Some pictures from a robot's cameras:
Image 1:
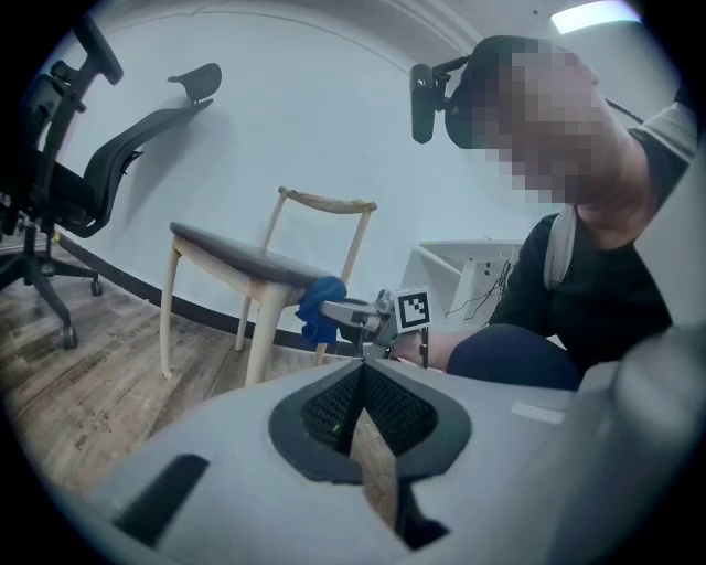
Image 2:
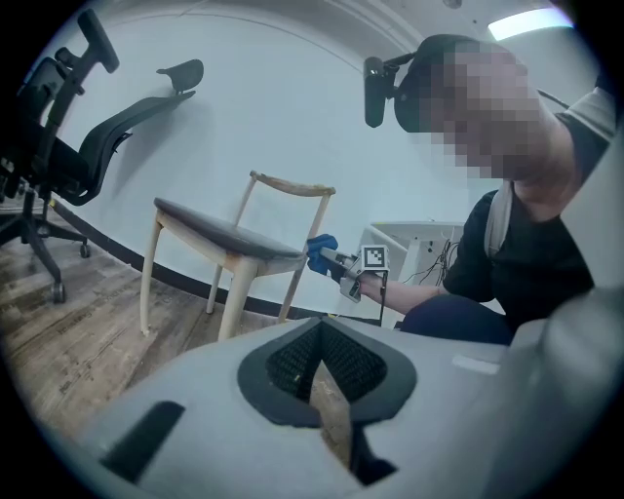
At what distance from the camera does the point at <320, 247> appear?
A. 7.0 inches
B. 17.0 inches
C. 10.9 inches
B. 17.0 inches
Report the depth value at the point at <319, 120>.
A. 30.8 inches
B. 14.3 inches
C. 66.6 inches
A. 30.8 inches
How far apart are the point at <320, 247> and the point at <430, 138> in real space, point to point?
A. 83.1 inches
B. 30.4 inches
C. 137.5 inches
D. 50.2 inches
A. 83.1 inches
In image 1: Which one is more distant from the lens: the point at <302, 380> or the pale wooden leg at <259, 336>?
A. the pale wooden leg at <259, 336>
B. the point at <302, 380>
A. the pale wooden leg at <259, 336>
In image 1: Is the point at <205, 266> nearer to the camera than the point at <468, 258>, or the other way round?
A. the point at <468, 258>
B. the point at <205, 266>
B. the point at <205, 266>
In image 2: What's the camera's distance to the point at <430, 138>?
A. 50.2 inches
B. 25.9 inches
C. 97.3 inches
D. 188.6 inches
A. 50.2 inches
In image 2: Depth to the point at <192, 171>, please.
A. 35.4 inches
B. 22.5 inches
B. 22.5 inches
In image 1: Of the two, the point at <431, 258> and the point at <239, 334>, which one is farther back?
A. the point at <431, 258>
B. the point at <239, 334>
A. the point at <431, 258>
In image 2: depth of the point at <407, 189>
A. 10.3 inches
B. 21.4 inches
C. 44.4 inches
C. 44.4 inches
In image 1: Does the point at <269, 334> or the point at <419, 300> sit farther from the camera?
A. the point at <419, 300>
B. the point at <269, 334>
A. the point at <419, 300>
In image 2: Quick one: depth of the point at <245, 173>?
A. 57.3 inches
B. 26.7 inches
B. 26.7 inches
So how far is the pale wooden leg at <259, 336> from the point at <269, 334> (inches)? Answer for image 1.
0.6 inches
